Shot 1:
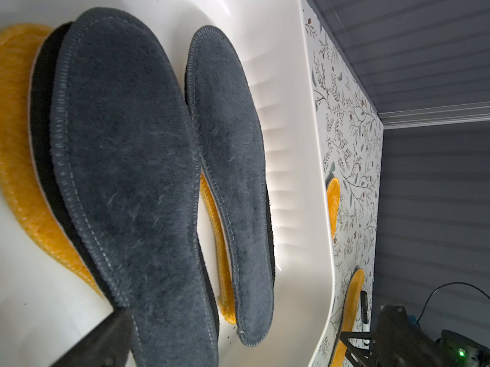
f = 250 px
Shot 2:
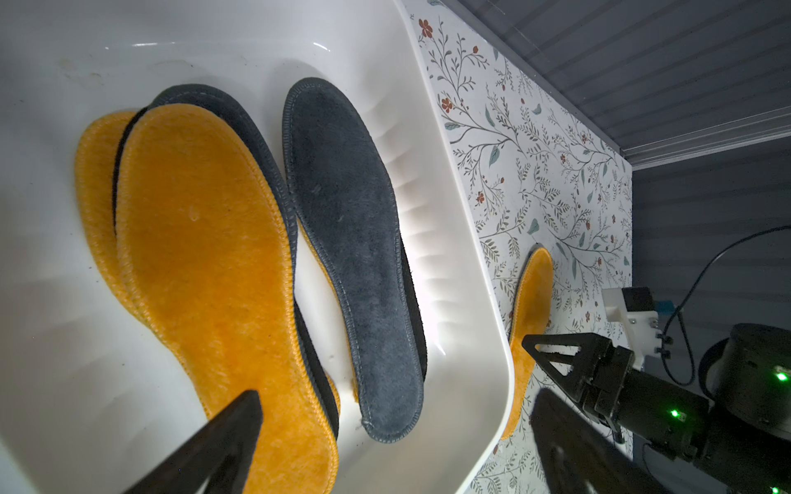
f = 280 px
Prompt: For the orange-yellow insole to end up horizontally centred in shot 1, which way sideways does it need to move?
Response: right

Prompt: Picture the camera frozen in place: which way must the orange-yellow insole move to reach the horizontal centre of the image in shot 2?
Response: left

